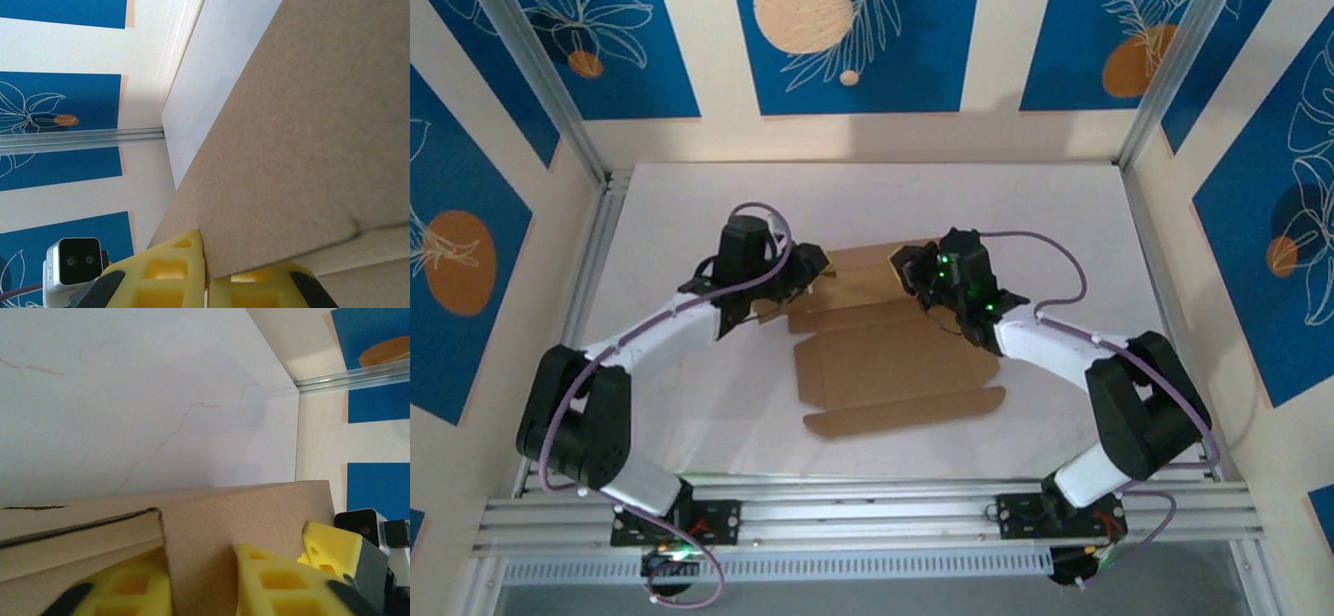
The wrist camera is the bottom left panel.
<question>How far across, left or right, is the paper box seen at [243, 513] from the jaws? Give it in centimetres. Tell me briefly.</question>
<answer>From here, 1.5cm right.</answer>
<question>In gripper-forward terms, how far away is the paper box seen at [243, 513] from the tips? Give it in centimetres. Tell me briefly.</question>
<answer>Estimated 2.2cm.</answer>
